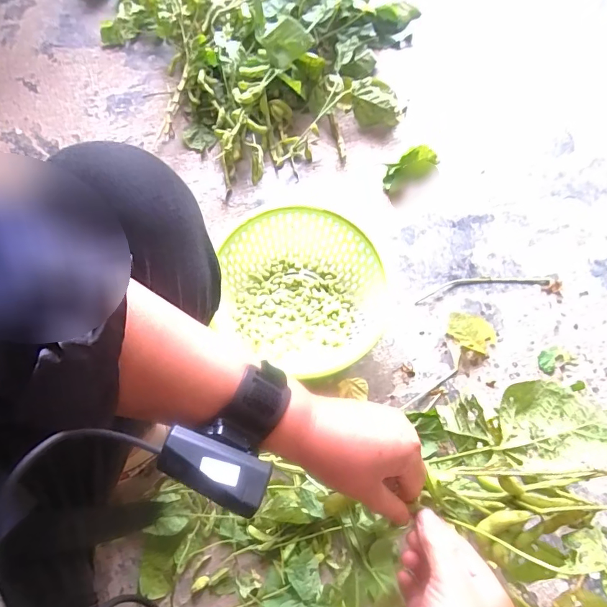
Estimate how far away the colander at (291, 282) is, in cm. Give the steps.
Endpoints: (304, 205), (304, 382)
Actual size ~ 28.6 cm
Size in the image = 382 - 205 = 177 px
Focal length ~ 430 px
Depth = focal length * actual size / size in the image = 430 * 28.6 / 177 = 69.5 cm
